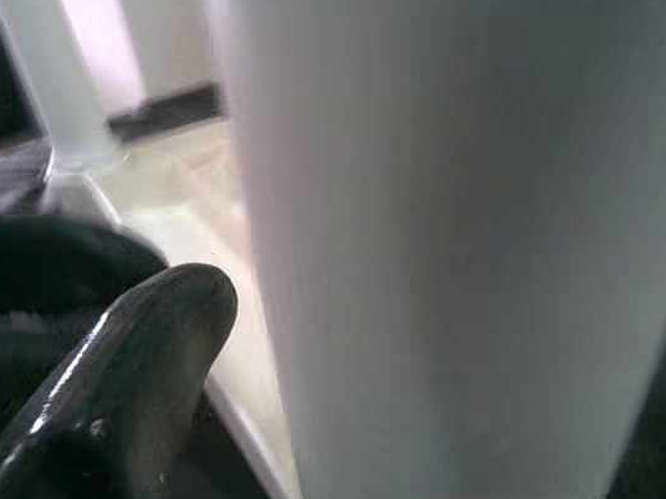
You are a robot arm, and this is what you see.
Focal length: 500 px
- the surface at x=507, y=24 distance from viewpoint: 4 centimetres
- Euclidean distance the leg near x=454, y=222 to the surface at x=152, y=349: 5 centimetres
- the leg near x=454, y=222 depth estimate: 5 centimetres
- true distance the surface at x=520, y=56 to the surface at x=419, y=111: 1 centimetre
